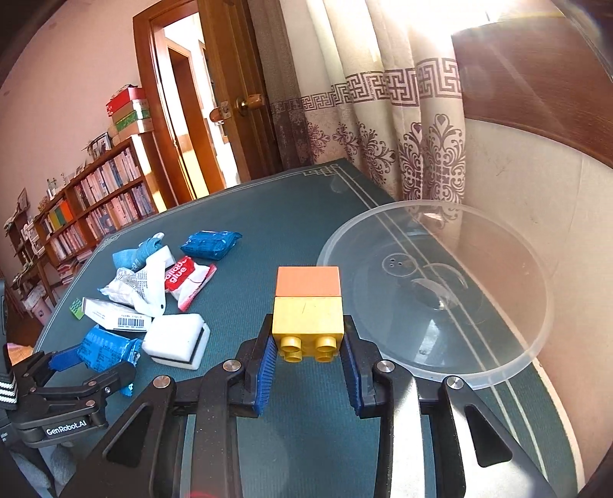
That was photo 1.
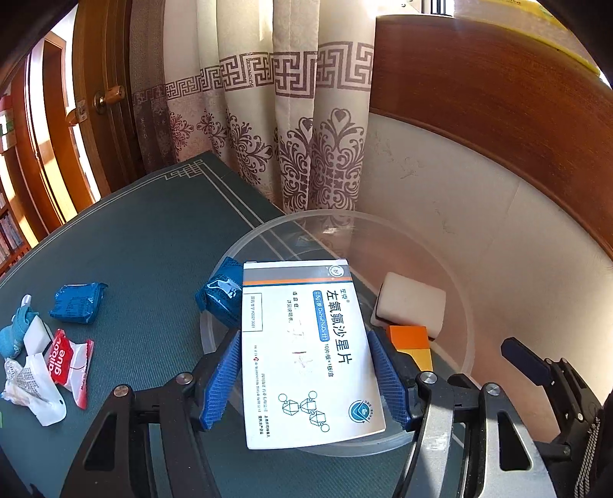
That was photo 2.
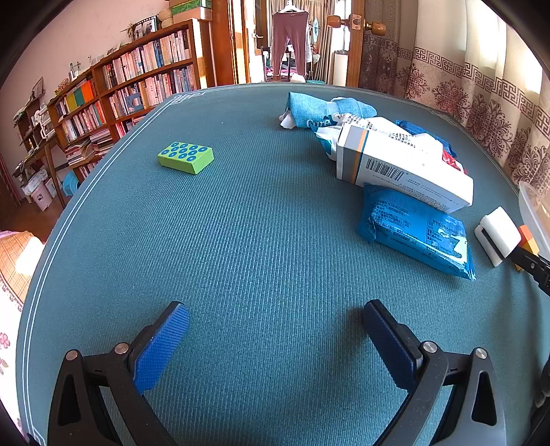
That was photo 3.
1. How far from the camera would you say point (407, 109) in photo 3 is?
~32.7 centimetres.
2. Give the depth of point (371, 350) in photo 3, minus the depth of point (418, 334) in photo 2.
-6.1 centimetres.
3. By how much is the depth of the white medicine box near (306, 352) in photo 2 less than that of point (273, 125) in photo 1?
75.6 centimetres.
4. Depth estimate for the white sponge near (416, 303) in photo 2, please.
~17.7 centimetres.
